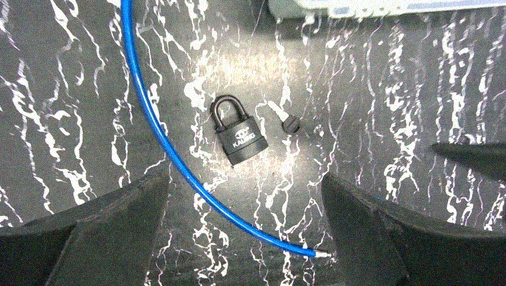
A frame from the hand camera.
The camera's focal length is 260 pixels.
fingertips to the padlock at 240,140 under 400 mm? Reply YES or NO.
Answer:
YES
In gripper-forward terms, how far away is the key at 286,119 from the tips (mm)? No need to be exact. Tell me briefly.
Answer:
Looks like 184 mm.
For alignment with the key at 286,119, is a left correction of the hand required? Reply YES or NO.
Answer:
NO
